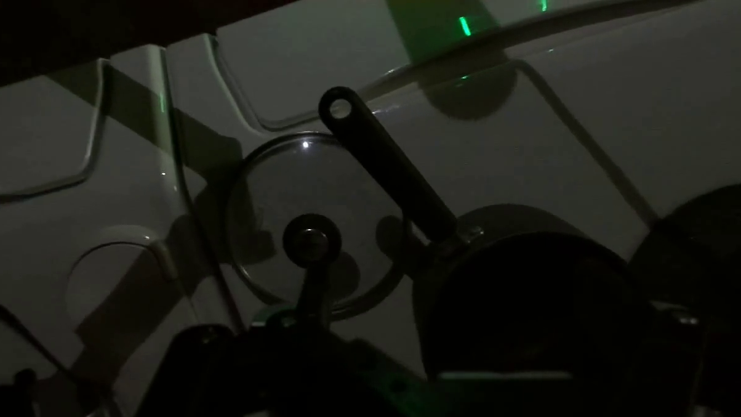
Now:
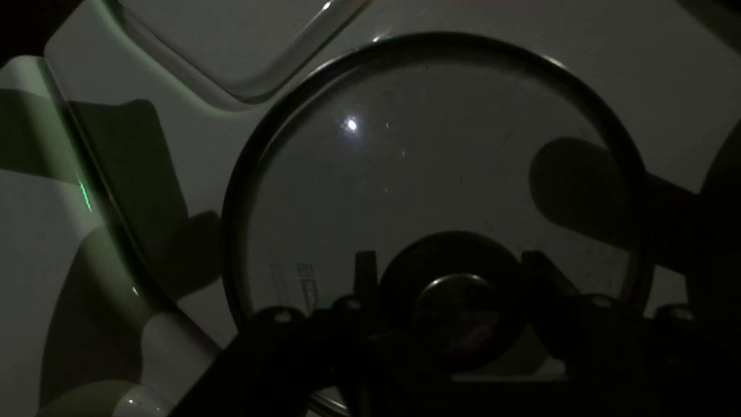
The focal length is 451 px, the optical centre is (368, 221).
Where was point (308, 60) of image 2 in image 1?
[299, 123]
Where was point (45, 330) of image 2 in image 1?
[122, 192]
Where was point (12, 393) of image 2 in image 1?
[89, 216]
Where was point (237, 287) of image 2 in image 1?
[228, 208]
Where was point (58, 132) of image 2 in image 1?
[162, 97]
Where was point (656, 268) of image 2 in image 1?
[405, 267]
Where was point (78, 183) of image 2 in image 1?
[166, 128]
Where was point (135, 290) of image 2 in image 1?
[177, 191]
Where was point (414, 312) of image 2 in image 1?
[300, 239]
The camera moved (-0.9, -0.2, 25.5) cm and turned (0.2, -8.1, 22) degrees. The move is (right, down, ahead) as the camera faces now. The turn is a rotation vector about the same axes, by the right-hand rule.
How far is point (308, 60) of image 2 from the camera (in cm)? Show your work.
Same point in image 1: (299, 123)
Lens distortion: small
With the camera's turn undone = (299, 123) rotated by (-0.2, 8.1, -22) degrees = (331, 147)
Parallax in y = 147 - 60 = 87 px
Pixels from centre = 147 - 221 = -74 px
Depth = (focal length * move down - pixels from centre * move ahead) / parallax = (451 * (-0.2) - (-74) * 25.5) / 87 = (-90.2 - (-1887)) / 87 = 1796.8 / 87 = 20.7 cm
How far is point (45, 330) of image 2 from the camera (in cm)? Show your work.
Same point in image 1: (122, 192)
Lens distortion: small
With the camera's turn undone = (122, 192) rotated by (-0.2, 8.1, -22) degrees = (205, 272)
Parallax in x = 205 - 45 = 160 px
Pixels from centre = 205 - 368 = -163 px
Depth = (focal length * move right - pixels from centre * move ahead) / parallax = (451 * (-0.9) - (-163) * 25.5) / 160 = (-405.9 - (-4156.5)) / 160 = 3750.6 / 160 = 23.4 cm
